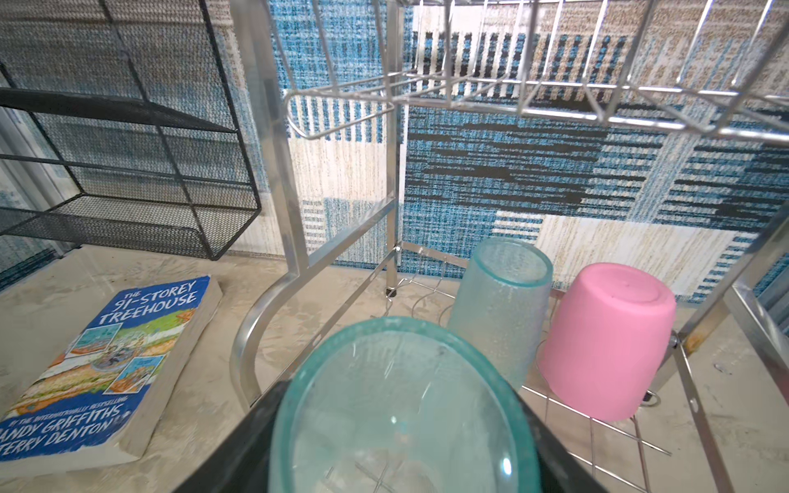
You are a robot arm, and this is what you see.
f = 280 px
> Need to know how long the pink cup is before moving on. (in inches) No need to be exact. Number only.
5
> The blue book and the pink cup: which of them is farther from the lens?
blue book
